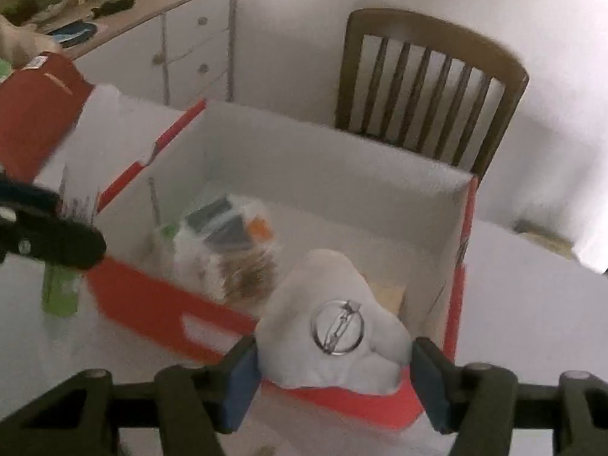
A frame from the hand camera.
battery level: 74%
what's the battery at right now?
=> the battery is at 74%.
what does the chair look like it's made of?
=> it looks like it's made of wood.
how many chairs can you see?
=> just one
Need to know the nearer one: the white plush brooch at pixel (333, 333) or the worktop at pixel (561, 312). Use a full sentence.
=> Looking at the white plush brooch at pixel (333, 333) and the worktop at pixel (561, 312), what sits nearer the lens is the white plush brooch.
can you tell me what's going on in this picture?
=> a gripper is holding a soft white thing with a metal safety pin-like piece on it over an open red and white box with a few items inside, on a white table with a chair behind it.
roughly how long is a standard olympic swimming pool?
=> 50 metres
